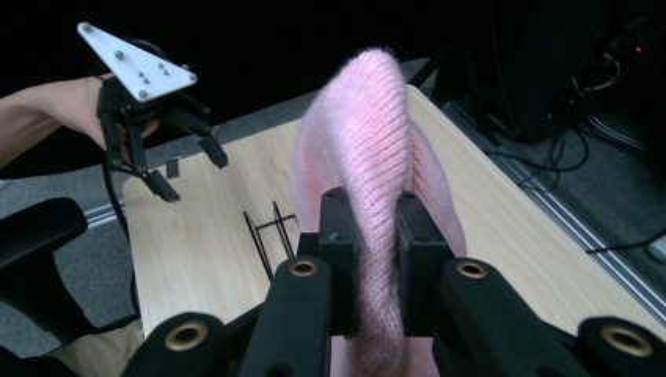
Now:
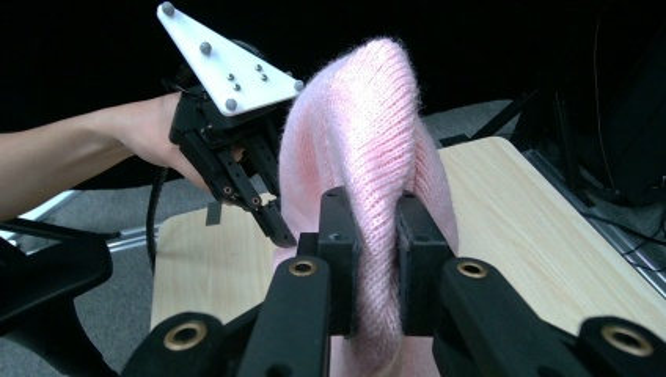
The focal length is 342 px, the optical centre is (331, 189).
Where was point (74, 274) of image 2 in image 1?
[53, 228]
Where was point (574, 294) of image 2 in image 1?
[461, 192]
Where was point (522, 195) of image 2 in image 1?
[426, 127]
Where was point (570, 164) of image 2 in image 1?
[481, 111]
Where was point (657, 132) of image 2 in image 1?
[540, 78]
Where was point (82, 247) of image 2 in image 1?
[53, 207]
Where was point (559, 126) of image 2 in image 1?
[470, 78]
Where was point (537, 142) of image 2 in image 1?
[454, 94]
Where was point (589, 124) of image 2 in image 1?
[493, 75]
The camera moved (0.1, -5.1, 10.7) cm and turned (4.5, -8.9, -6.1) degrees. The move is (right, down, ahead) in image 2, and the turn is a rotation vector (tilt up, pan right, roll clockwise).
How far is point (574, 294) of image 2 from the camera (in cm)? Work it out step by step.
In image 1: (461, 192)
Lens distortion: small
Without the rotation = (461, 192) rotated by (-4.5, 8.9, 6.1) degrees = (524, 238)
Shift in y = 238 - 294 = -56 px
Pixels from centre = 238 - 189 = 49 px
Depth = (focal length · move down - pixels from centre · move ahead) / shift = (342 · (-5.1) - 49 · 10.7) / (-56) = (-1744.2 - 524.3) / (-56) = -2268.5 / (-56) = 40.5 cm
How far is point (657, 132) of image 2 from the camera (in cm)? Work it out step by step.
In image 1: (540, 78)
Lens distortion: small
Without the rotation = (540, 78) rotated by (-4.5, 8.9, 6.1) degrees = (626, 123)
Shift in x = 626 - 657 = -31 px
Pixels from centre = 626 - 331 = 295 px
Depth = (focal length · move right - pixels from centre · move ahead) / shift = (342 · 0.1 - 295 · 10.7) / (-31) = (34.2 - 3156.5) / (-31) = -3122.3 / (-31) = 100.7 cm
